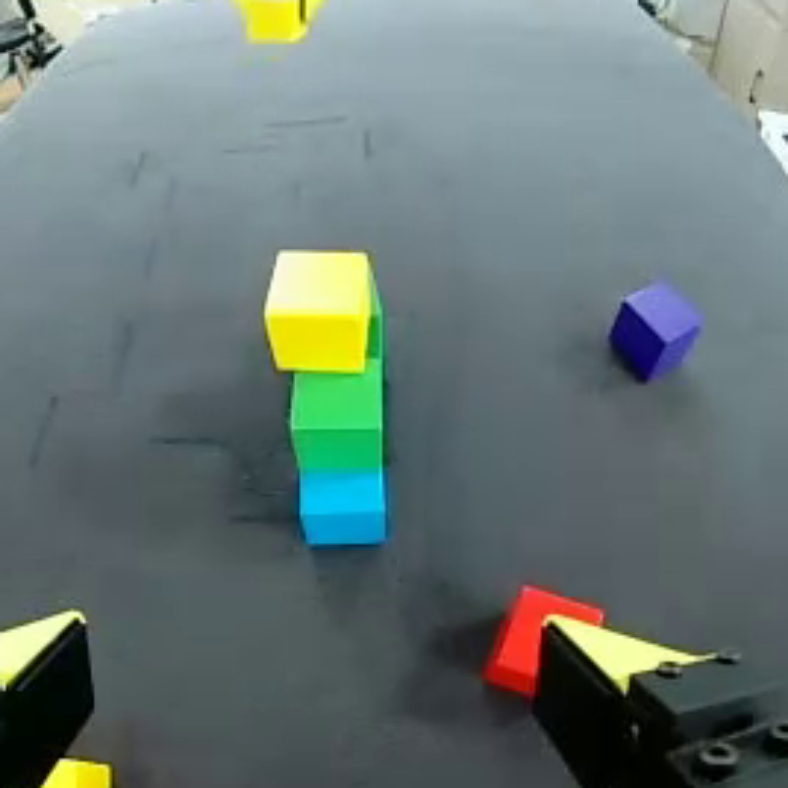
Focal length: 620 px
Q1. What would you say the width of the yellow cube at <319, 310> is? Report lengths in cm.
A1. 3.2 centimeters

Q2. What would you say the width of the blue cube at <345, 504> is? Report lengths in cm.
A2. 3.0 centimeters

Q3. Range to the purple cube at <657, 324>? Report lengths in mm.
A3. 247 millimeters

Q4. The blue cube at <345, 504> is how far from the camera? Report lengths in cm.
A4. 21.7 centimeters

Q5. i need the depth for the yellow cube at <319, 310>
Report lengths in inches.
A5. 7.5 inches

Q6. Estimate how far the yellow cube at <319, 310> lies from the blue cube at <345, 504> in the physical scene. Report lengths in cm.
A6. 7.0 centimeters

